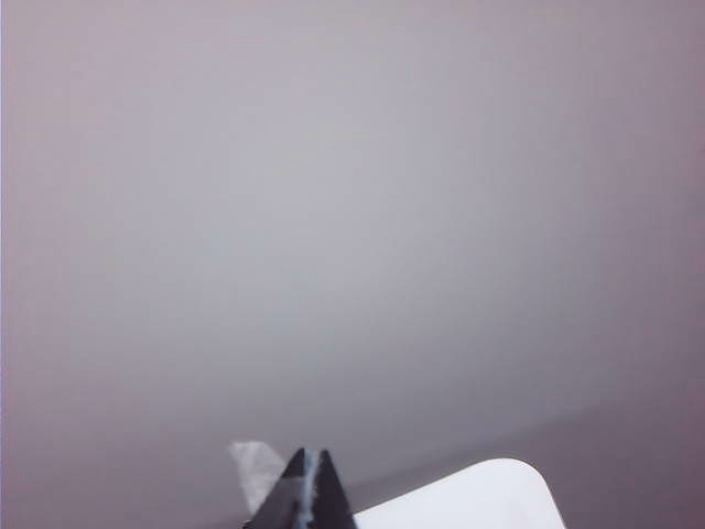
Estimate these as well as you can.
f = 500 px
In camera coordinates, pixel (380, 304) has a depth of 75.6cm.
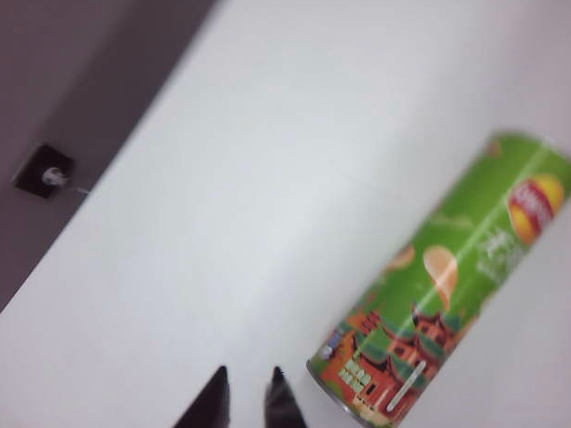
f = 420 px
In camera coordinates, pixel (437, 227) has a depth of 27.4cm.
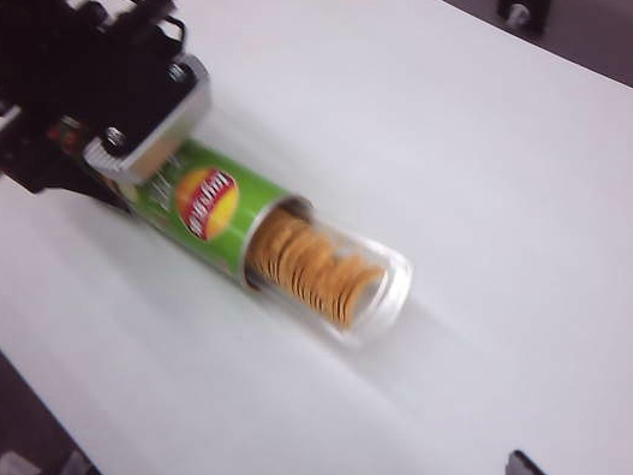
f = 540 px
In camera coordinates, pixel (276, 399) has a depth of 35.2cm.
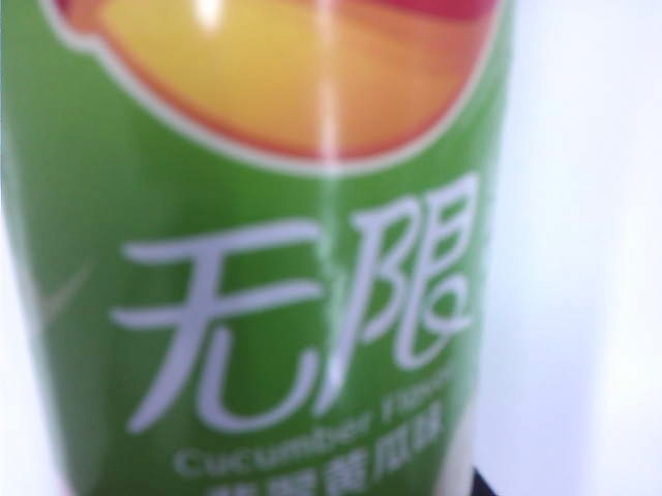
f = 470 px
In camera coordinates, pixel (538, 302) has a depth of 10.7cm.
